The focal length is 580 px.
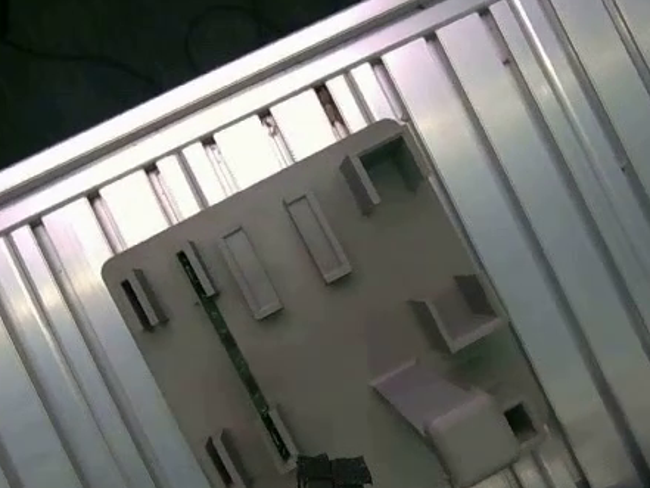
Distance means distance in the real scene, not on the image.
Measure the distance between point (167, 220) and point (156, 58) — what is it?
935 millimetres

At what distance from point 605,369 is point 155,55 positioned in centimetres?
107.3

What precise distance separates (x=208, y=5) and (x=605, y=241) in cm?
104.4

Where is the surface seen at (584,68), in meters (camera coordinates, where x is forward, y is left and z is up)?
(0.392, -0.170, 0.115)

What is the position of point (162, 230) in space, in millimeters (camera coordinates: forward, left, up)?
(354, 100, 8)

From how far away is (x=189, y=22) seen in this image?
119.7 centimetres

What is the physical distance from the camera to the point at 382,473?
1.173ft

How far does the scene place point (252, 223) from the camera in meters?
0.358

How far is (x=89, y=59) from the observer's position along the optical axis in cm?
117.5

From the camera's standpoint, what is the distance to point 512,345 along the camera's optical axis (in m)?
0.371

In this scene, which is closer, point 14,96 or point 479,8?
point 479,8

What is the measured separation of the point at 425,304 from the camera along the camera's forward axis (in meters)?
0.332

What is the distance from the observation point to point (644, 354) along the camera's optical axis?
1.255ft

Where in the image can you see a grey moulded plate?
(341,325)

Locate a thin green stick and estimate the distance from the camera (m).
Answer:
(235, 353), 0.345 m

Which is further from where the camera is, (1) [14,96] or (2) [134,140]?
(1) [14,96]

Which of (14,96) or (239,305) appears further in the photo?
(14,96)

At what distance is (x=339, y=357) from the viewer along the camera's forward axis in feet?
1.176

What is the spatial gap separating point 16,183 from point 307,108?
0.617 ft
